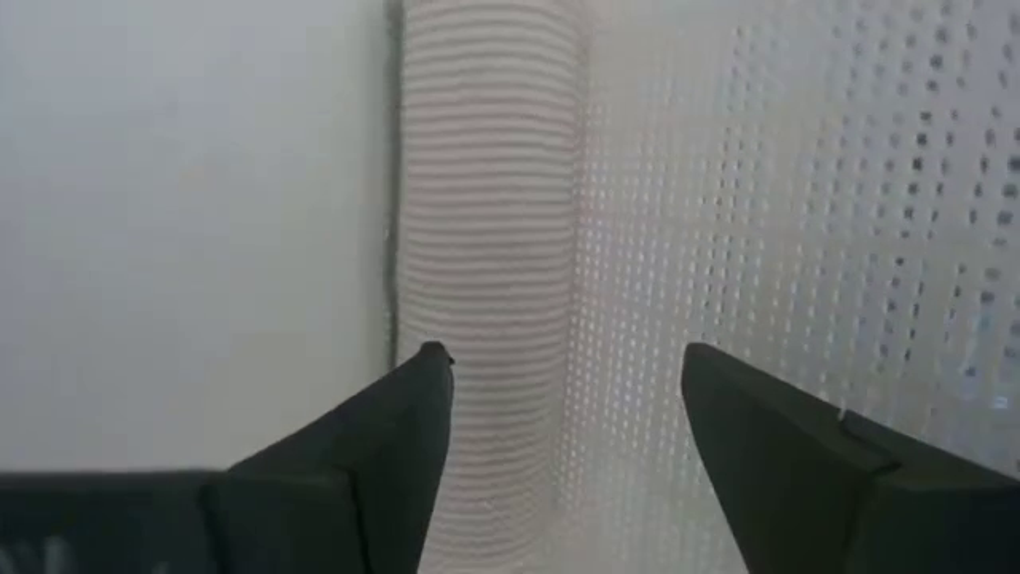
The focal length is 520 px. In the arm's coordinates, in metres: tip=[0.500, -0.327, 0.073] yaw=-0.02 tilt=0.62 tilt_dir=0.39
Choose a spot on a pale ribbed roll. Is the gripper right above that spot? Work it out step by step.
Pale ribbed roll: pixel (488, 239)
Where the gripper would land: (492, 348)
Offset right in the picture ≈ -0.001 m
Offset up in the picture ≈ 0.027 m
Picture right, in the arm's axes = (cos(yaw), sin(yaw)) = (cos(-0.02), sin(-0.02)) = (1.000, -0.020)
Picture up, in the arm's axes = (-sin(yaw), cos(yaw)) = (0.020, 1.000)
Move = offset right * picture right + offset up * picture up = -0.001 * (1.000, -0.020) + 0.027 * (0.020, 1.000) = (0.000, 0.027) m
New position = tip + move = (0.500, -0.327) + (0.000, 0.027) = (0.500, -0.300) m
Length of the move = sqrt(0.000^2 + 0.027^2) = 0.027 m
Lined up (within 0.02 m)? 0.027 >= 0.02, so no
